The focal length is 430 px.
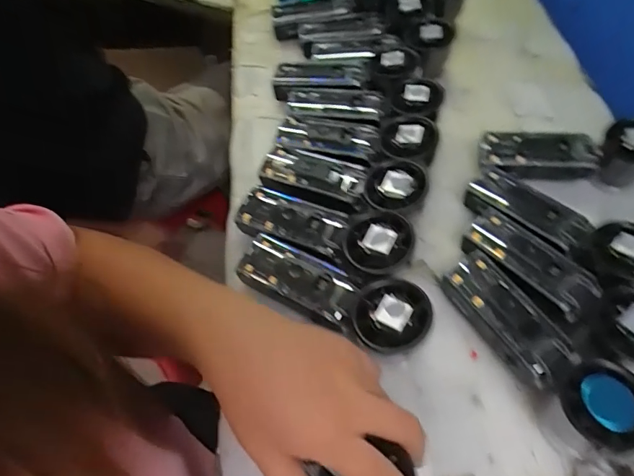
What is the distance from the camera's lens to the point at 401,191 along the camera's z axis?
373mm

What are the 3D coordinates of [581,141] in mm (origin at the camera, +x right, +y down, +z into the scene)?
(266, -97, 425)

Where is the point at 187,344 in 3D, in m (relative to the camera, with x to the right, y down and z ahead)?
(-0.078, 0.064, 0.265)

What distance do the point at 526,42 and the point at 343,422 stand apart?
1.927ft

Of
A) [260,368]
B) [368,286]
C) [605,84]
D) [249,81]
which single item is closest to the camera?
[260,368]

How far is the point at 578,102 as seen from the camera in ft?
1.741

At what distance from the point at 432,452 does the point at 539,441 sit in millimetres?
81

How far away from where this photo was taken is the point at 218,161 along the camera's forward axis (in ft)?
2.670

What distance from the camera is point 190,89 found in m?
0.840

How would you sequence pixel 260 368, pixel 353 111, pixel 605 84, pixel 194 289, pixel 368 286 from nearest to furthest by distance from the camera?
pixel 260 368 → pixel 194 289 → pixel 368 286 → pixel 353 111 → pixel 605 84

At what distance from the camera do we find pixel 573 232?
0.374 meters

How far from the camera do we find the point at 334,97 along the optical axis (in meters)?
0.484

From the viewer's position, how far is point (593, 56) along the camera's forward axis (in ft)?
2.351

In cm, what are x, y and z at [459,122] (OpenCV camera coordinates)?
(16.7, -13.5, 49.9)

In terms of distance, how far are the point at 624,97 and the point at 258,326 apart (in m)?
0.807

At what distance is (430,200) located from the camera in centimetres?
44.7

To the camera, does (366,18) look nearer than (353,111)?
No

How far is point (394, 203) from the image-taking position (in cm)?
37.0

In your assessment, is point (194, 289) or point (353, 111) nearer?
point (194, 289)

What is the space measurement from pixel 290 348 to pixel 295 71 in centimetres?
37.7

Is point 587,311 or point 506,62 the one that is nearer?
point 587,311

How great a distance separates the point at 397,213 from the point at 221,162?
1.746ft

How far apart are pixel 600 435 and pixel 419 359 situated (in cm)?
12.6
